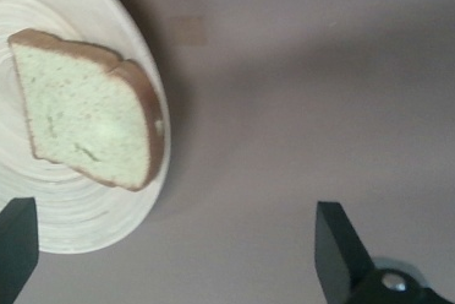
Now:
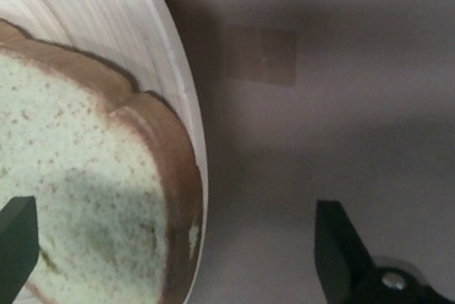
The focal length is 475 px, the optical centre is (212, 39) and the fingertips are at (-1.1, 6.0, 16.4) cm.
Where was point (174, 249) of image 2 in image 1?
[150, 132]
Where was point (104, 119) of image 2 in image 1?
[107, 76]
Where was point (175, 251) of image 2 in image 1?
[151, 133]
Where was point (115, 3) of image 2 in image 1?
[103, 16]
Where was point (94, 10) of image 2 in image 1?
[93, 21]
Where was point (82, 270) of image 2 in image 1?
[110, 155]
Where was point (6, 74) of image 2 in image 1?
[53, 62]
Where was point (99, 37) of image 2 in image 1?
[98, 34]
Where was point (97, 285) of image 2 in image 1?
[118, 160]
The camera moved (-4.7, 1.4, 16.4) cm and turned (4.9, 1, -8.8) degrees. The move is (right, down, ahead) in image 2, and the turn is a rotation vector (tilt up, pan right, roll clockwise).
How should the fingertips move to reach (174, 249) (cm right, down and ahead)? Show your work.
In image 1: (150, 132)
Lens distortion: small
Without the rotation = (150, 132) rotated by (-4.9, -1, 8.8) degrees = (123, 164)
Parallax in y = 164 - 249 = -85 px
Pixels from centre = 164 - 39 = 125 px
Depth = (focal length · move down - pixels from centre · move ahead) / parallax = (475 · 1.4 - 125 · 16.4) / (-85) = (665 - 2050) / (-85) = -1385 / (-85) = 16.3 cm
Right of the camera = (x - centre x) · depth / focal length = (174 - 212) · 16.3 / 475 = -1.3 cm
Down from the camera = (y - centre y) · depth / focal length = (249 - 39) · 16.3 / 475 = 7.2 cm
Offset = (right, down, depth) - fingertips = (-1.3, 7.2, 16.3) - (-1.1, 6.0, 16.4) = (-0.2, 1.2, -0.1) cm
Would closing now pinch that exact spot? maybe
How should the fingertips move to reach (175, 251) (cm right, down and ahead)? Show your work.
In image 1: (151, 133)
Lens distortion: small
Without the rotation = (151, 133) rotated by (-4.9, -1, 8.8) degrees = (124, 165)
Parallax in y = 165 - 251 = -86 px
Pixels from centre = 165 - 39 = 126 px
Depth = (focal length · move down - pixels from centre · move ahead) / parallax = (475 · 1.4 - 126 · 16.4) / (-86) = (665 - 2066.4) / (-86) = -1401.4 / (-86) = 16.3 cm
Right of the camera = (x - centre x) · depth / focal length = (175 - 212) · 16.3 / 475 = -1.3 cm
Down from the camera = (y - centre y) · depth / focal length = (251 - 39) · 16.3 / 475 = 7.3 cm
Offset = (right, down, depth) - fingertips = (-1.3, 7.3, 16.3) - (-1.1, 6.0, 16.4) = (-0.2, 1.3, -0.1) cm
Would closing now pinch that exact spot? maybe
